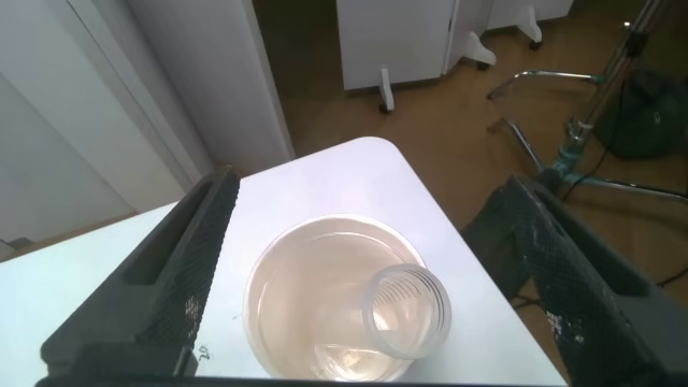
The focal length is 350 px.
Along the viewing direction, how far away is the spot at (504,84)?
About 1.32 meters.

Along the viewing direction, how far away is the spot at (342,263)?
About 0.15 meters.

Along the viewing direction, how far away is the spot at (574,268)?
About 0.08 meters.

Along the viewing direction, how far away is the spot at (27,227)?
About 1.00 meters.

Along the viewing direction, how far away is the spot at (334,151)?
About 0.31 meters.

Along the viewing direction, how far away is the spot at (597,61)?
About 1.41 meters.

